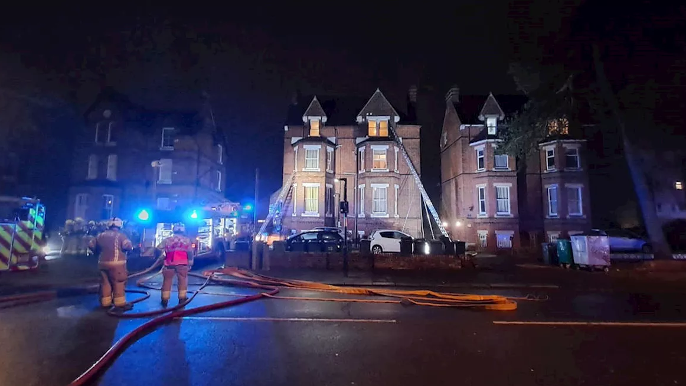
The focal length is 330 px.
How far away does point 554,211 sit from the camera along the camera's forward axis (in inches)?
1009

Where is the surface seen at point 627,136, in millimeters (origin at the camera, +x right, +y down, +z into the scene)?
(14600, -2883, 16949)

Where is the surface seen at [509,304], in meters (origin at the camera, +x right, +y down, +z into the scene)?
(3.90, 2.62, 7.62)

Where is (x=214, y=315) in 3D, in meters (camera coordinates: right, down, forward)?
(-2.72, 2.59, 6.84)

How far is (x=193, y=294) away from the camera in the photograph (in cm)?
877

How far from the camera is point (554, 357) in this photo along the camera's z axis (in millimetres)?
4725

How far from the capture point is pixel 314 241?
60.6ft

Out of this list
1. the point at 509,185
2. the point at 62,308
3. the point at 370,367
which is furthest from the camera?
the point at 509,185

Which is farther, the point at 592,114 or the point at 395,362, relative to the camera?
the point at 592,114

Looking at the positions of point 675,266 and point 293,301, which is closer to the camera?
point 293,301

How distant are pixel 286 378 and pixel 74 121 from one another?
3625cm

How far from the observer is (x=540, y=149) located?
26.5 meters

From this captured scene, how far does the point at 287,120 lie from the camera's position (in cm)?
2898

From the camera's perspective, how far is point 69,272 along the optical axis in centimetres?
1214

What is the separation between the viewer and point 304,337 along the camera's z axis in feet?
18.1

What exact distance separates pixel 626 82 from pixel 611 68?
103 centimetres

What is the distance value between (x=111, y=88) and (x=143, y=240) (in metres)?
20.2

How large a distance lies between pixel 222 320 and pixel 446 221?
90.5ft

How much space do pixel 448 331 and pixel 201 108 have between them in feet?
104

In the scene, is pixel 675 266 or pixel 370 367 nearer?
pixel 370 367

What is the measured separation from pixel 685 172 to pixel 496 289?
4075 cm

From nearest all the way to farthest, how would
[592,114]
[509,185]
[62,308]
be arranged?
[62,308]
[592,114]
[509,185]

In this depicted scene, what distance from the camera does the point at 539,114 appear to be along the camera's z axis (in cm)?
1858
